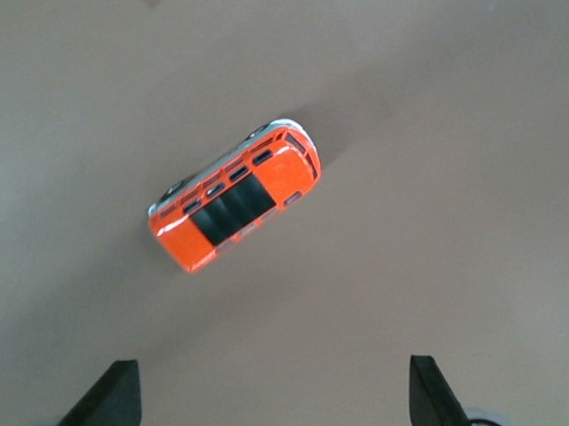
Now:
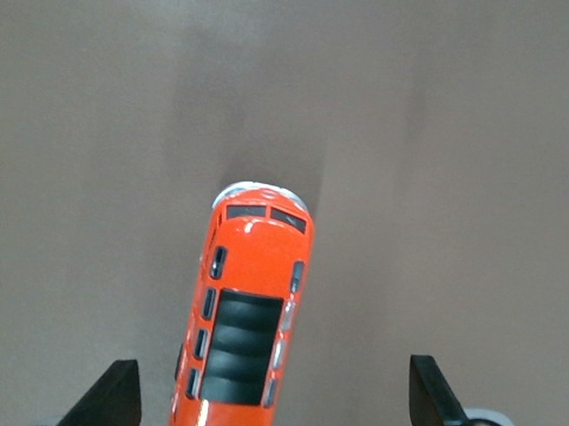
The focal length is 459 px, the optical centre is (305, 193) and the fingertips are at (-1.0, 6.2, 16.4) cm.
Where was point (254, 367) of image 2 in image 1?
[232, 225]
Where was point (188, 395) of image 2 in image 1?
[183, 209]
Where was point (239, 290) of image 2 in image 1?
[260, 181]
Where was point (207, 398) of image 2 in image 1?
[190, 217]
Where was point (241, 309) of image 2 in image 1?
[253, 191]
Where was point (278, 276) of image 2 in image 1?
[284, 191]
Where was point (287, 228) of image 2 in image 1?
[307, 171]
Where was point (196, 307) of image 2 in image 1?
[227, 167]
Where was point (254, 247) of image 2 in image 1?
[285, 165]
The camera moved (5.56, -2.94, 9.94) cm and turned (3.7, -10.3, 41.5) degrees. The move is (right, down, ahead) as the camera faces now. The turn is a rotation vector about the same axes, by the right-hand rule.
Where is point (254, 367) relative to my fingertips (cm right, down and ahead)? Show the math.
Same point in image 1: (232, 225)
Lens distortion: small
With the camera's turn undone = (232, 225) rotated by (-3.7, 10.3, -41.5) degrees = (358, 264)
Shift in x = 358 - 254 = 104 px
Pixels from centre = 358 - 305 = 53 px
Depth = (focal length × move right - pixels from centre × move ahead) / shift = (459 × 5.56 - 53 × 9.94) / 104 = (2552.04 - 526.82) / 104 = 2025.22 / 104 = 19.5 cm
Right of the camera = (x - centre x) × depth / focal length = (254 - 305) × 19.5 / 459 = -2.2 cm
Down from the camera = (y - centre y) × depth / focal length = (367 - 193) × 19.5 / 459 = 7.4 cm
From the fingertips = (right, down, depth) - fingertips = (-2.2, 7.4, 19.5) - (-1.0, 6.2, 16.4) = (-1.2, 1.2, 3.1) cm
Is that point where the fingertips would close? no
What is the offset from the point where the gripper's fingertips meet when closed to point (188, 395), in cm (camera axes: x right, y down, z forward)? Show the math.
Same point in image 1: (183, 209)
Lens distortion: small
With the camera's turn undone = (183, 209) rotated by (-3.7, 10.3, -41.5) degrees = (311, 283)
Shift in x = 311 - 188 = 123 px
Pixels from centre = 311 - 305 = 6 px
Depth = (focal length × move right - pixels from centre × move ahead) / shift = (459 × 5.56 - 6 × 9.94) / 123 = (2552.04 - 59.64) / 123 = 2492.4 / 123 = 20.3 cm
Right of the camera = (x - centre x) × depth / focal length = (188 - 305) × 20.3 / 459 = -5.2 cm
Down from the camera = (y - centre y) × depth / focal length = (395 - 193) × 20.3 / 459 = 8.9 cm
From the fingertips = (right, down, depth) - fingertips = (-5.2, 8.9, 20.3) - (-1.0, 6.2, 16.4) = (-4.2, 2.7, 3.9) cm
Is that point where the fingertips would close? no
